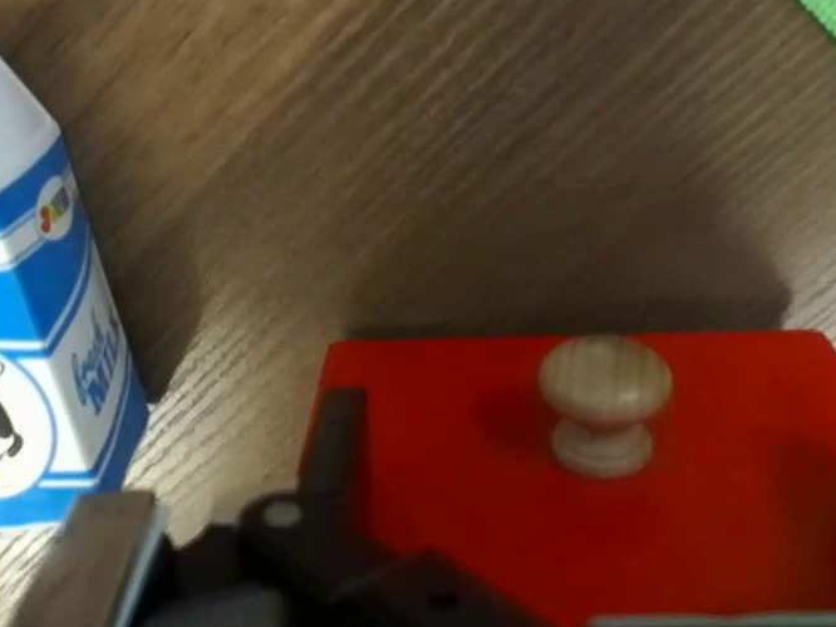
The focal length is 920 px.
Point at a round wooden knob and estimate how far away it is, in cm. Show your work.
Position in the image: (601, 372)
Edges: (605, 336), (605, 476)
Span in pixels = 476 - 336 = 140 px
True span ≈ 2.6 cm
Depth = focal length × true span / span in pixels = 920 × 2.6 / 140 = 17.1 cm
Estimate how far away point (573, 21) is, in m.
0.19
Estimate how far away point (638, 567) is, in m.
0.15
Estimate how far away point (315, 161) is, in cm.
20.3
